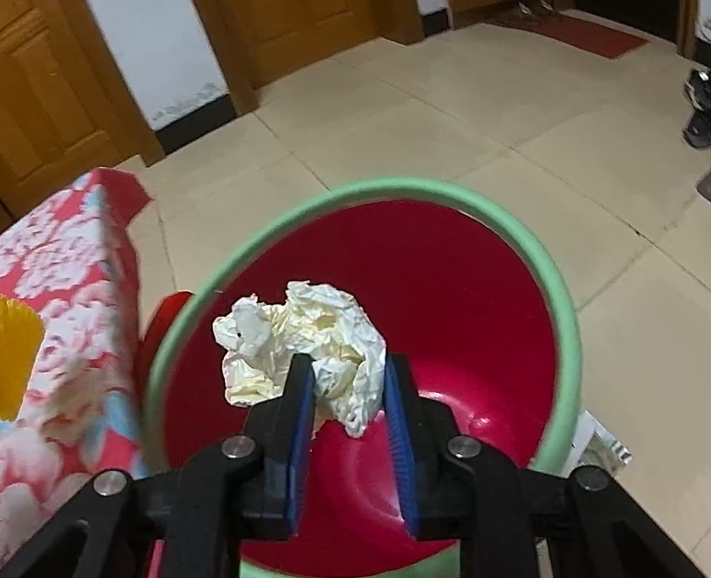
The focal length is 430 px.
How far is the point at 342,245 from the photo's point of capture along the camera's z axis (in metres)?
0.31

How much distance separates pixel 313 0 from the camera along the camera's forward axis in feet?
5.49

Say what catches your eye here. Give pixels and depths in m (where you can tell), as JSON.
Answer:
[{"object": "bin", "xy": [365, 195], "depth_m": 0.276}, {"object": "crumpled cream paper ball", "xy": [305, 346]}]

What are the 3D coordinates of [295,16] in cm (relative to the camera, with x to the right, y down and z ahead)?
(-27.6, -126.4, 168.3)

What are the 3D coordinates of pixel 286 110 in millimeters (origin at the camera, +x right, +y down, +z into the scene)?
(-274, -715, 1596)

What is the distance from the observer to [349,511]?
0.34 metres

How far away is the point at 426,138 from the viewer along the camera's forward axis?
125.4cm

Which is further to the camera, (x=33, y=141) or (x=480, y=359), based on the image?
(x=33, y=141)

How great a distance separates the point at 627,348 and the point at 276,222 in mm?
704

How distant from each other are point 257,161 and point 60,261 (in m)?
1.18

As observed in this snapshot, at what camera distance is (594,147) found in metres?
1.05

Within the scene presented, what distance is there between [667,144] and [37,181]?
2533 millimetres

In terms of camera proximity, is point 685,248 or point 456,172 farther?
point 456,172

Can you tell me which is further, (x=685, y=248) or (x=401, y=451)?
(x=685, y=248)

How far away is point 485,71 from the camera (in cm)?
146.8

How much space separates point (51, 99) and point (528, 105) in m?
1.92

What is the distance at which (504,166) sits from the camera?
1.09 meters

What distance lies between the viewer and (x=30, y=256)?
31.4 cm
